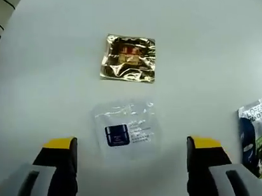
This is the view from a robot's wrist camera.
The depth of the surface at [36, 51] is 15 cm.
Taking depth into account, the surface at [36, 51] and the surface at [110, 14] are 13 cm apart.
The surface at [65, 132] appears at a camera distance of 13 cm.
